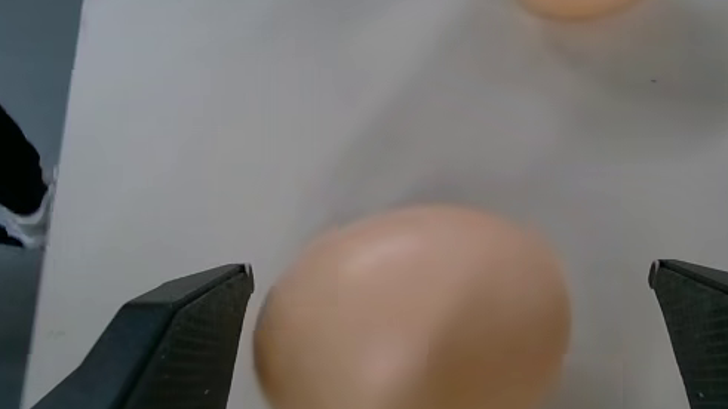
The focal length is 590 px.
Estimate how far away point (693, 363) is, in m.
0.088
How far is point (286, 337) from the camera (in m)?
0.089
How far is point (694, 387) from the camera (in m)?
0.087
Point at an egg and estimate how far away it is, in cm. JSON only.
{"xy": [411, 338], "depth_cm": 8.4}
